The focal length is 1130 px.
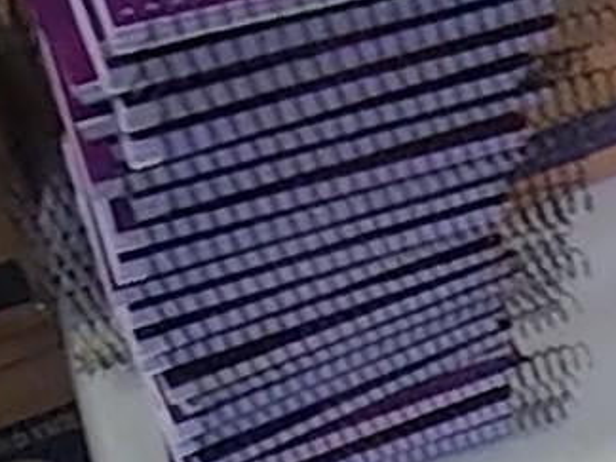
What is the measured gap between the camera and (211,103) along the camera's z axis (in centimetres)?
30.9

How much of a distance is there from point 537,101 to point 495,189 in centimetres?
3.5

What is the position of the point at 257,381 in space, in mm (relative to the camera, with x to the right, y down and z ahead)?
(-17, 52, 394)

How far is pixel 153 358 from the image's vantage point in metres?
0.374

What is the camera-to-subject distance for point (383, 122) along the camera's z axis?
1.096ft

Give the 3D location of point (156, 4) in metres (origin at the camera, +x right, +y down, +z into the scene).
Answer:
(-0.038, -0.058, 0.296)

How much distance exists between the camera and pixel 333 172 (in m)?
0.340

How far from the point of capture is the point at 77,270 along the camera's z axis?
46.3 cm

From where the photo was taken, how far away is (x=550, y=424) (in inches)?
18.27

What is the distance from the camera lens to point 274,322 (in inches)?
15.01

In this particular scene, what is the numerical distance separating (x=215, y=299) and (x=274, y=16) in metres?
0.105

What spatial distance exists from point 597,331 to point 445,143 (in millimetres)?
160

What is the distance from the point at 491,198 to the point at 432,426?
0.120 meters

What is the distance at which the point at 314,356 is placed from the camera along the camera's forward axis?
0.398m

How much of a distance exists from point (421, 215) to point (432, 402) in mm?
102

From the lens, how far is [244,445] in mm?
415

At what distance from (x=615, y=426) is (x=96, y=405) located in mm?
221

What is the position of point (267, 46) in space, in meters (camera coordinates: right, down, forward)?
(-0.010, -0.049, 0.304)
